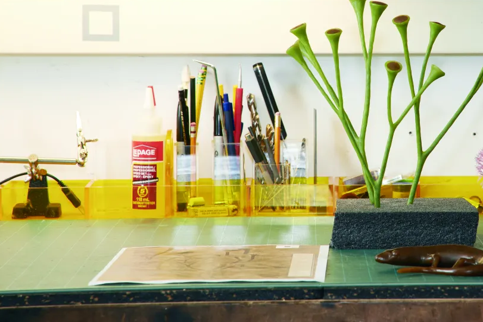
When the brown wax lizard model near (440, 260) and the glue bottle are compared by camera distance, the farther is the glue bottle.
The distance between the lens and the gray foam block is 113 centimetres.
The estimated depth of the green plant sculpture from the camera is 114 centimetres.
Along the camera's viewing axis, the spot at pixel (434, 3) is 134 centimetres out.
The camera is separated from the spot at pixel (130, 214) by 127 centimetres.
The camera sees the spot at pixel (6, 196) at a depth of 126 centimetres.
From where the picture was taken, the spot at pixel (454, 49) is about 134 centimetres away.
